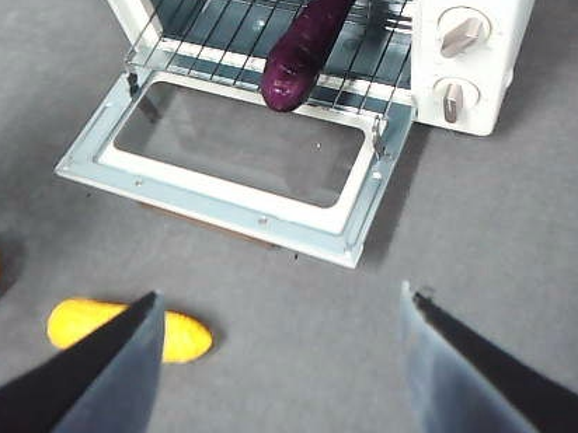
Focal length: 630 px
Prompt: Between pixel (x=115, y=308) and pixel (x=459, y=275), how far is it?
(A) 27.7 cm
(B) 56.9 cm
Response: A

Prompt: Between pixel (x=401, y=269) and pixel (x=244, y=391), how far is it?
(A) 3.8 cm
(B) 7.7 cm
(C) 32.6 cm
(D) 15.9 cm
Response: D

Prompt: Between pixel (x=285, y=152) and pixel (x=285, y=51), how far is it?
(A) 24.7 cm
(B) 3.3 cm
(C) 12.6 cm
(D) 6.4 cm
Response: C

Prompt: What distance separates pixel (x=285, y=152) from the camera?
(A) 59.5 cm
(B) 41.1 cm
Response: A

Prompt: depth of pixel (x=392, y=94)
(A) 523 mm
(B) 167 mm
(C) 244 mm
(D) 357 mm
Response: A

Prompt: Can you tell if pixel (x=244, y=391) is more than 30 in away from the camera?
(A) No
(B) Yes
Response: A

